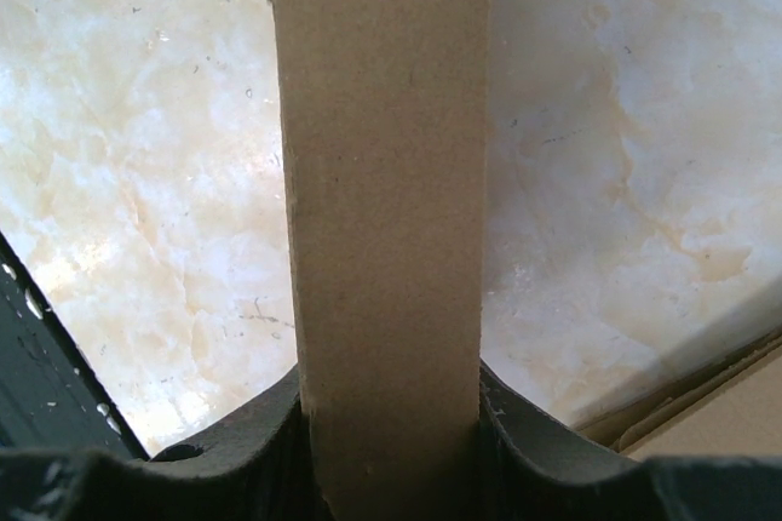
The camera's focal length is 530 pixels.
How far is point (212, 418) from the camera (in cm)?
25.1
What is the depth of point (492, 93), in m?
0.198
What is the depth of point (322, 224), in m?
0.075
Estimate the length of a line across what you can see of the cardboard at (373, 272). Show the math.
True span ≈ 2.8 cm
Edges: (292, 272), (481, 272)
Span in pixels = 481 − 292 = 189 px
